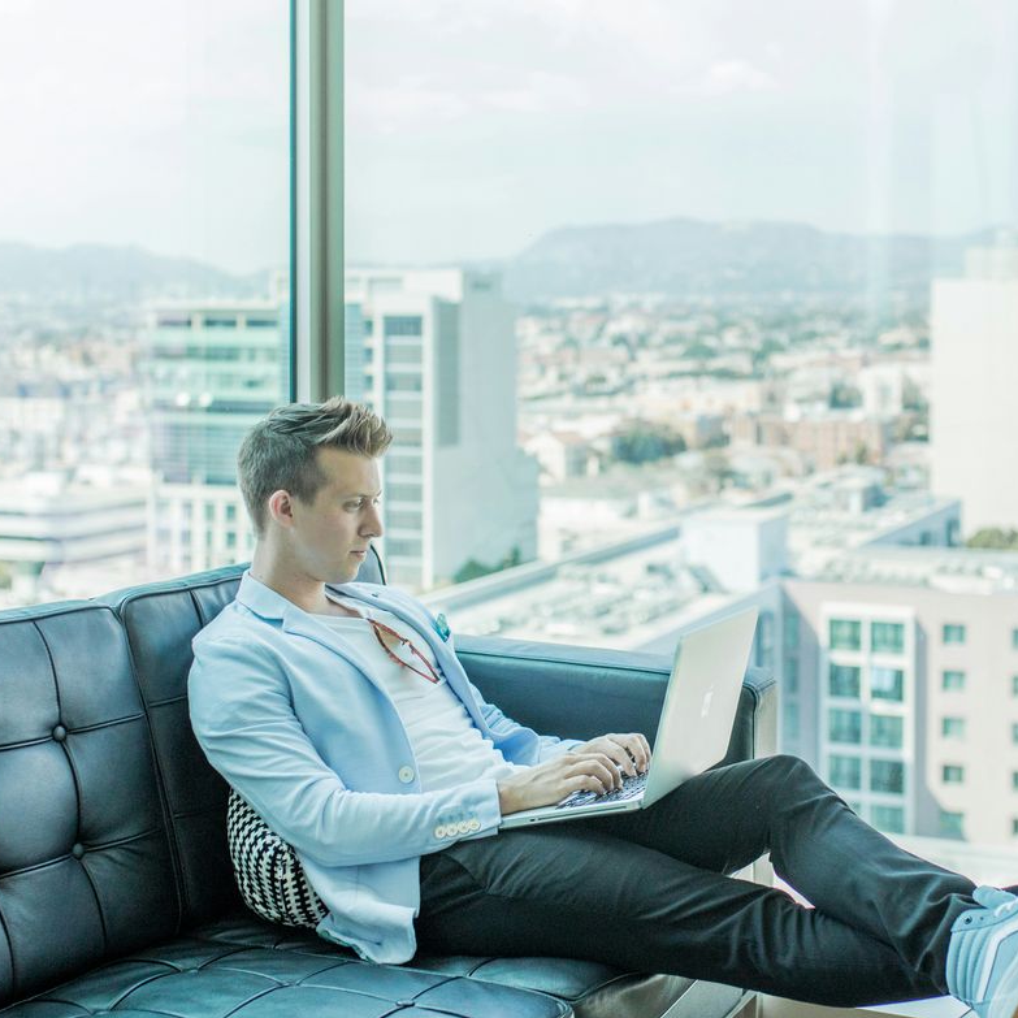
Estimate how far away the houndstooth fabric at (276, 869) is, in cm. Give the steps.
Edge pixels: (231, 791), (307, 929)
Real size ≈ 22.4 cm
Size in pixels = √((307 − 231)² + (929 − 791)²) = 158 px
Focal length ≈ 1520 px
Depth = focal length × real size / size in pixels = 1520 × 22.4 / 158 = 215.5 cm
